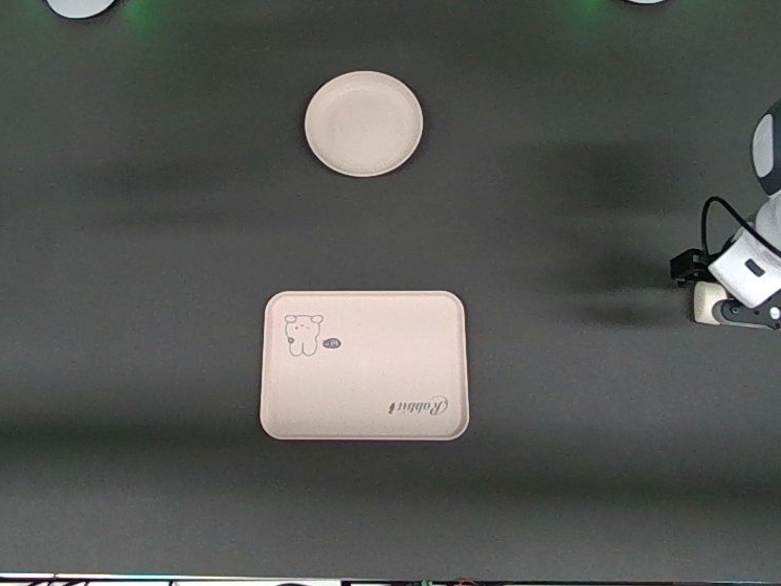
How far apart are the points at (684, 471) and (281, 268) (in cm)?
65.0
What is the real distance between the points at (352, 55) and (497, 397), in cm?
62.1
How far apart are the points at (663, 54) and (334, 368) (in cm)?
77.9
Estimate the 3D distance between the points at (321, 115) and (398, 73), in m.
0.155
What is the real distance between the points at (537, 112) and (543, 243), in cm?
23.4
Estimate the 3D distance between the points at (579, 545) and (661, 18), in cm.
88.1
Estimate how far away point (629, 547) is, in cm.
92.7
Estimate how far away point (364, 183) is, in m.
1.129
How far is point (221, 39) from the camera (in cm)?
124.0
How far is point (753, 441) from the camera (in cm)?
96.3
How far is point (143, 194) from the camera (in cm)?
114.0
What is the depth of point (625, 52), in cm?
119.0
